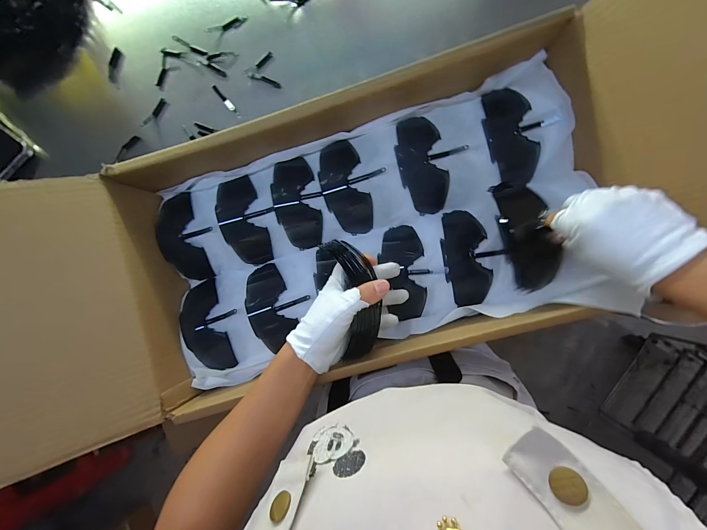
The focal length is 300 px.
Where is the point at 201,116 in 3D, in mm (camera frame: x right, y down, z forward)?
(-216, -212, 433)

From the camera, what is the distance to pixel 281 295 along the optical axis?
0.417 m

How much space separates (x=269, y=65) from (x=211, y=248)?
27.5 cm

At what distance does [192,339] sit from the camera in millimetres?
428

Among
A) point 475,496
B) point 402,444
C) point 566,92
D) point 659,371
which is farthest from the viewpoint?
point 659,371

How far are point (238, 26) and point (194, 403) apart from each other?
52.5 cm

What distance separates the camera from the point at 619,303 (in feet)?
1.050

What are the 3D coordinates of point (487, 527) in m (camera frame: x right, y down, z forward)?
(0.063, 0.124, 0.143)

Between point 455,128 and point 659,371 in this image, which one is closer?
point 455,128

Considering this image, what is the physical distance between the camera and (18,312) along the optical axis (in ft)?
1.362

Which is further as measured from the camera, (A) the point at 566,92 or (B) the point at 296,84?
(B) the point at 296,84

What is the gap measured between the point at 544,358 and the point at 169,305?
135.7 cm

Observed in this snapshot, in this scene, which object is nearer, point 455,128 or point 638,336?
point 455,128

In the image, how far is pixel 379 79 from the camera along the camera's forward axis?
0.342 meters

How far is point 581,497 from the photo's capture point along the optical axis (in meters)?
0.143

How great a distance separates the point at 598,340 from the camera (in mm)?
1214

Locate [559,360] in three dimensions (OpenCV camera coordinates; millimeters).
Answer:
(835, 390, 1233)

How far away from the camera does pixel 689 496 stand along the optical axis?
82.7 centimetres

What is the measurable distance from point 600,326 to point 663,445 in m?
0.414

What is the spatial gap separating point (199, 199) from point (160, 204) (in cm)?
6.7

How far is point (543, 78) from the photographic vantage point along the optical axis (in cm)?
38.1

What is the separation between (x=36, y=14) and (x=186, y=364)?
0.564m

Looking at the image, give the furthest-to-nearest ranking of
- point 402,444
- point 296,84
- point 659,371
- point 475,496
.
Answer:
point 659,371
point 296,84
point 402,444
point 475,496
